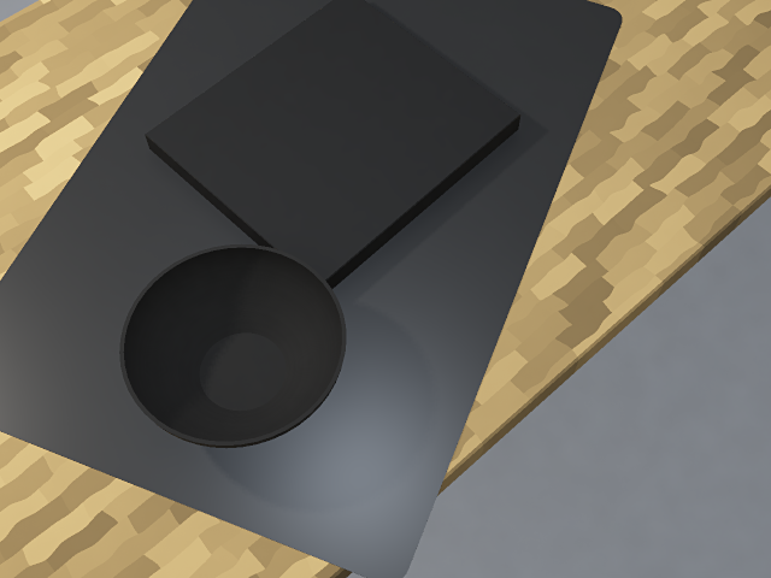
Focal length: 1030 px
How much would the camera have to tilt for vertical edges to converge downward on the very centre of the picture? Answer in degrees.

30 deg

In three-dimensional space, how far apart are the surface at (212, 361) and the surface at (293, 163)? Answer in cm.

18.2 cm

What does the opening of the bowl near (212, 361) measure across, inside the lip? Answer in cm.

15.4 cm

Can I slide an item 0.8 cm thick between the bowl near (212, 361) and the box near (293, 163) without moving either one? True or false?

true

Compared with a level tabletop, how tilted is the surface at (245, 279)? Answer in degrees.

49 deg

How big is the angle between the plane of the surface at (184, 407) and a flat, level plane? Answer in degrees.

40 deg

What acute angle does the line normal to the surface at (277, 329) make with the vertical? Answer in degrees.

35 deg

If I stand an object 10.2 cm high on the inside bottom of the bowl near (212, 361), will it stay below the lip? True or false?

false

